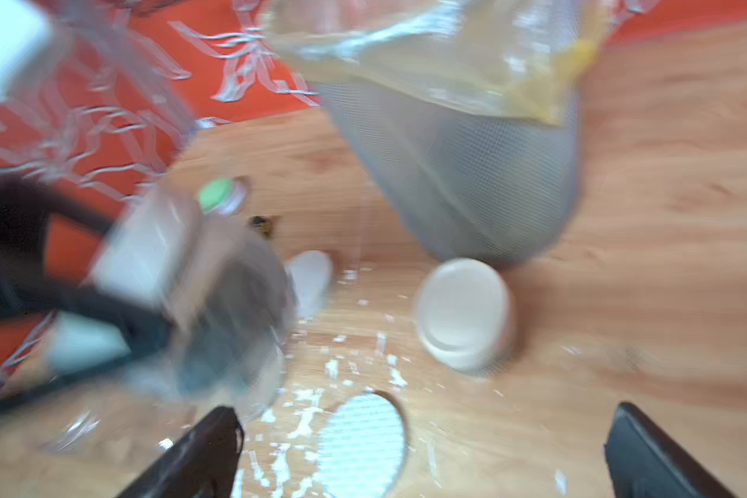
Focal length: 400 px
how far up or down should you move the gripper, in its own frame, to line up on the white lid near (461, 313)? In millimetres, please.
Down: 136 millimetres
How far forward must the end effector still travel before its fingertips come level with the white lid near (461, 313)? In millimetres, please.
~191 millimetres
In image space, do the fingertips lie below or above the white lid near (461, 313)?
Below
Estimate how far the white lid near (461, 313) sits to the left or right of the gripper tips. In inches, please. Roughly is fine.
Right: 1 inch
